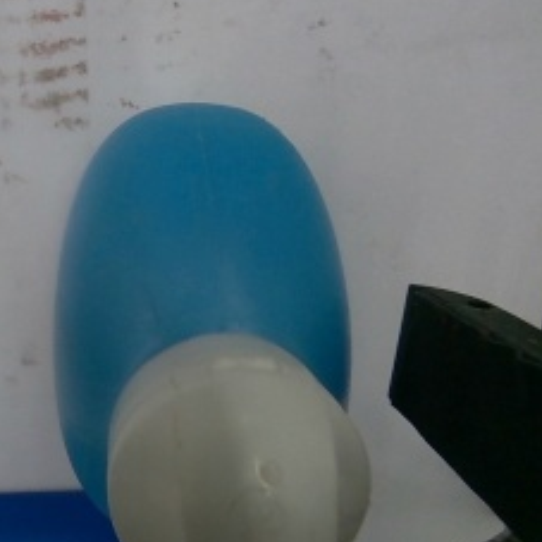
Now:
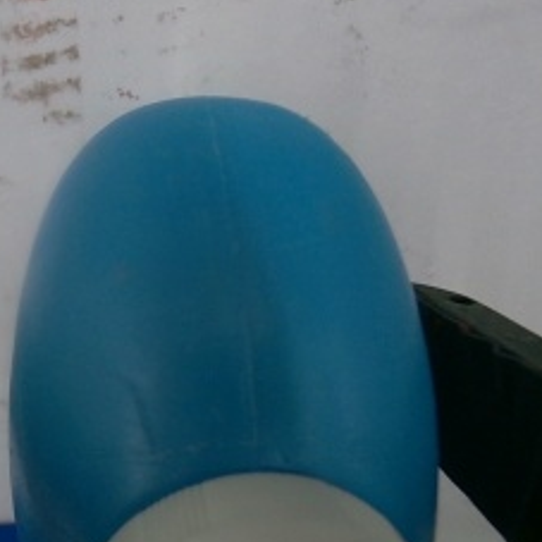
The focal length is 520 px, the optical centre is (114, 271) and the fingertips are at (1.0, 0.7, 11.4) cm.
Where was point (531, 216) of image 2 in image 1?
[480, 214]
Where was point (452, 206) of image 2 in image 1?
[412, 205]
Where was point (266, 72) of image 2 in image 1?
[249, 87]
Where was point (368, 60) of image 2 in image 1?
[338, 78]
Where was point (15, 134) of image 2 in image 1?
[30, 138]
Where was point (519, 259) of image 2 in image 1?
[471, 251]
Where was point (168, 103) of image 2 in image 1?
[165, 109]
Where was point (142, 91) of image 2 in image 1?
[141, 102]
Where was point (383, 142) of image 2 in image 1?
[351, 149]
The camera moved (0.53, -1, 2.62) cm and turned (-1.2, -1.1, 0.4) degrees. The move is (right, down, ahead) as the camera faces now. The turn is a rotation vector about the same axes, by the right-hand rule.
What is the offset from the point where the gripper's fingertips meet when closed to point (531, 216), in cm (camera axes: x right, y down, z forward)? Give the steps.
In image 1: (480, 214)
Lens distortion: small
With the camera's turn undone = (480, 214) rotated by (1.2, 1.1, -0.4) degrees = (496, 199)
Disparity in x = 496 - 531 = -35 px
Pixels from centre = 496 - 114 = 382 px
Depth = (focal length · move right - pixels from centre · move ahead) / disparity = (520 · 0.53 - 382 · 2.62) / (-35) = (275.6 - 1000.84) / (-35) = -725.24 / (-35) = 20.7 cm
Right of the camera ≈ 16.8 cm
Down from the camera ≈ -2.2 cm
From the fingertips = (right, down, depth) - fingertips = (16.8, -2.2, 20.7) - (1.0, 0.7, 11.4) = (15.8, -2.9, 9.3) cm
Is that point where the fingertips would close? no
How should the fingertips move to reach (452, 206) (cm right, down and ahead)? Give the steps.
In image 1: (412, 205)
Lens distortion: small
With the camera's turn undone = (412, 205) rotated by (1.2, 1.1, -0.4) degrees = (426, 191)
Disparity in x = 426 - 452 = -26 px
Pixels from centre = 426 - 114 = 312 px
Depth = (focal length · move right - pixels from centre · move ahead) / disparity = (520 · 0.53 - 312 · 2.62) / (-26) = (275.6 - 817.44) / (-26) = -541.84 / (-26) = 20.8 cm
Right of the camera = (x - centre x) · depth / focal length = (452 - 114) · 20.8 / 520 = 13.5 cm
Down from the camera = (y - centre y) · depth / focal length = (206 - 271) · 20.8 / 520 = -2.6 cm
From the fingertips = (right, down, depth) - fingertips = (13.5, -2.6, 20.8) - (1.0, 0.7, 11.4) = (12.5, -3.3, 9.4) cm
Is that point where the fingertips would close? no
